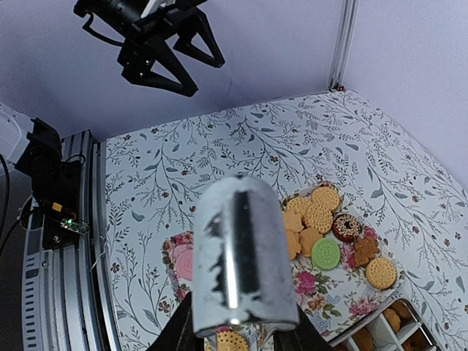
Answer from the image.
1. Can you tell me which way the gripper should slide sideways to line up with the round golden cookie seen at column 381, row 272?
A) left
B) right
B)
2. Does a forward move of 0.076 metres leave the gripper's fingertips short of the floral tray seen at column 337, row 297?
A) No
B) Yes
B)
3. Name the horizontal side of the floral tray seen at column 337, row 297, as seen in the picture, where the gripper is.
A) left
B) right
A)
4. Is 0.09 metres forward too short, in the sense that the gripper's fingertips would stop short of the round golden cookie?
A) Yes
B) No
A)
